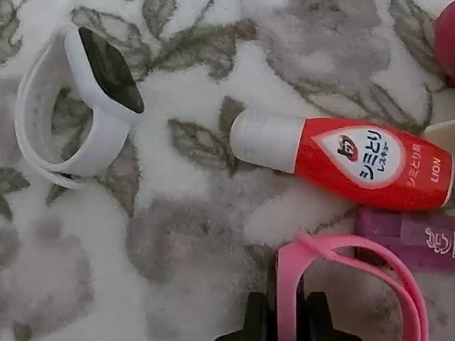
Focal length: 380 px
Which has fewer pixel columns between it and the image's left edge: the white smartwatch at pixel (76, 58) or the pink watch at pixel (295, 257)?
the white smartwatch

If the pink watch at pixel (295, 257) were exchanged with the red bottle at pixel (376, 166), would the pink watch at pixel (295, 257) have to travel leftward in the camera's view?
no

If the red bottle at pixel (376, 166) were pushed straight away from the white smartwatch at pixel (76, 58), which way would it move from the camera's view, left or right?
right

